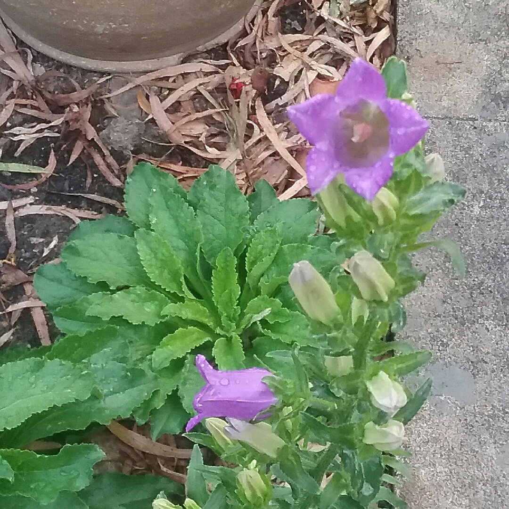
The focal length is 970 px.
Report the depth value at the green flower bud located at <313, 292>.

Approximately 40.9 cm.

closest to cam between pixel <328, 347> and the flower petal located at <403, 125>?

The flower petal located at <403, 125>.

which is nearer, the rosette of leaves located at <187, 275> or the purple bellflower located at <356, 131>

The purple bellflower.

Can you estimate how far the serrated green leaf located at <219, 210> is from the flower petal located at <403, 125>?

Approximately 34.8 cm.

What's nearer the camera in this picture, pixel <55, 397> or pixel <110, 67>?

Pixel <55, 397>.

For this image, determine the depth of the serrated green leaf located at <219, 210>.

Approximately 69.9 cm.

